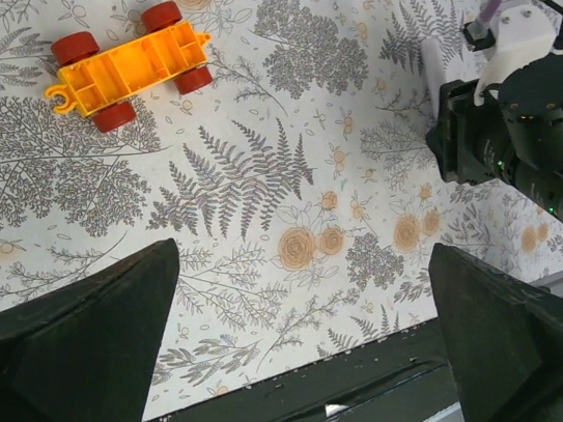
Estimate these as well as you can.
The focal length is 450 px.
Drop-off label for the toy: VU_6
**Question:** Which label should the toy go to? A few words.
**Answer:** Label VU_6

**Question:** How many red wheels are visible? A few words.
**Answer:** Four red wheels

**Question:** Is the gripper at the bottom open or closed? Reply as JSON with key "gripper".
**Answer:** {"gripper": "open"}

**Question:** how far till the fingertips are even with the orange toy car at pixel (129, 64)
Round it.
**Answer:** approximately 18 cm

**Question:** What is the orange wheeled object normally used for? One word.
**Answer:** Play

**Question:** Operator question: is the orange toy car at pixel (129, 64) to the gripper's left in this view? Write 1 for yes and 0 for no.
**Answer:** 1

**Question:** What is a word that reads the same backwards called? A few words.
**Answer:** A palindrome

